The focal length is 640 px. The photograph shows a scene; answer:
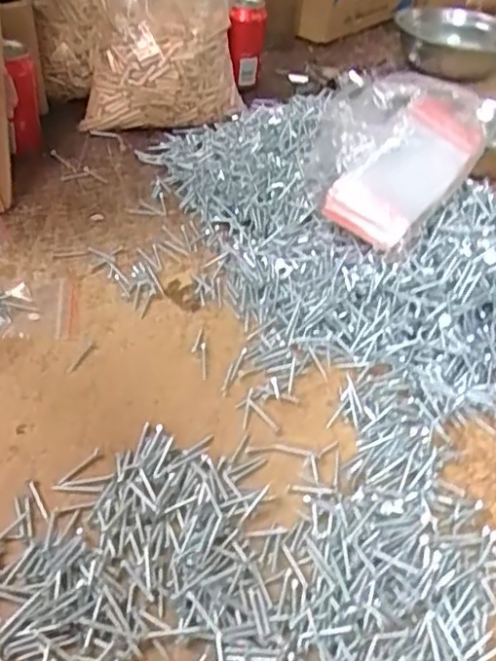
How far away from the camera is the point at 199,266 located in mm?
606

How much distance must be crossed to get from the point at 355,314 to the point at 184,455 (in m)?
0.199

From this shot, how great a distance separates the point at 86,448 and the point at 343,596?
0.191m

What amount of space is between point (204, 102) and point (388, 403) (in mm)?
476

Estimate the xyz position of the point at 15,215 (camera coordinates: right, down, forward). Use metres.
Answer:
(-0.234, -0.115, 0.635)

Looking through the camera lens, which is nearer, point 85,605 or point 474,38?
point 85,605

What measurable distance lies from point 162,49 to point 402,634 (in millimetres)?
648

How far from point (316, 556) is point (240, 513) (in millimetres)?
53

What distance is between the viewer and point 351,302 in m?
0.553

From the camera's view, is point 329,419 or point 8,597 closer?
point 8,597

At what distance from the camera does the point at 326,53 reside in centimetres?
110.2

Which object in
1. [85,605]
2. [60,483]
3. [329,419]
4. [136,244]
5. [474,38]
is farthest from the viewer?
[474,38]

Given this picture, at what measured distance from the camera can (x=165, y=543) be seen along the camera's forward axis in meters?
0.395

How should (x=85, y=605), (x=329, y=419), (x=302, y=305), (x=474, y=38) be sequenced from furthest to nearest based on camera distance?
(x=474, y=38)
(x=302, y=305)
(x=329, y=419)
(x=85, y=605)

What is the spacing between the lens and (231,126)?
796 millimetres

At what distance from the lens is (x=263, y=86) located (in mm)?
976

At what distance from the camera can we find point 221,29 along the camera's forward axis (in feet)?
2.641

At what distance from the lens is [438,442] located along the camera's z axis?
0.484 metres

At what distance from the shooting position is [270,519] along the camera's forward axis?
0.427m

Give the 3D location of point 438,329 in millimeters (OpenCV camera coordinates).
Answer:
(155, -1, 531)

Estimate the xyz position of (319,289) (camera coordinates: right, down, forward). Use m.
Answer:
(0.061, -0.035, 0.553)

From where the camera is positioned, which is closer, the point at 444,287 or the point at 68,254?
the point at 444,287

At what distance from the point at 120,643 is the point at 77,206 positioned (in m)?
0.443
